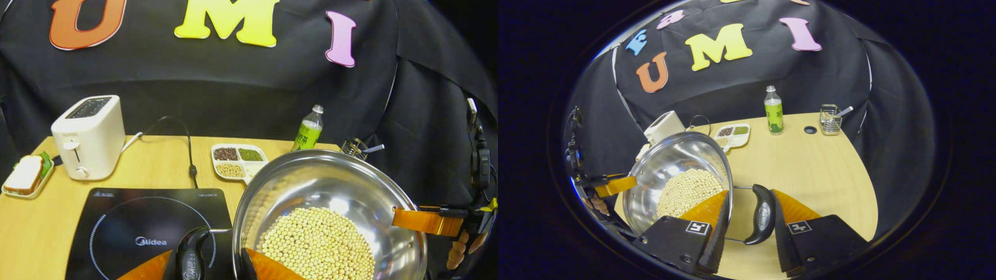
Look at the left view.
the pot @ [330, 232] ↔ the cooktop @ [148, 239] distance:
248 mm
nearer the camera, the pot @ [330, 232] or the spot at pixel [352, 88]:
the pot @ [330, 232]
farther from viewpoint the spot at pixel [94, 141] vs the cooktop @ [148, 239]:
the spot at pixel [94, 141]
the spot at pixel [49, 151] range from camera:
363 mm
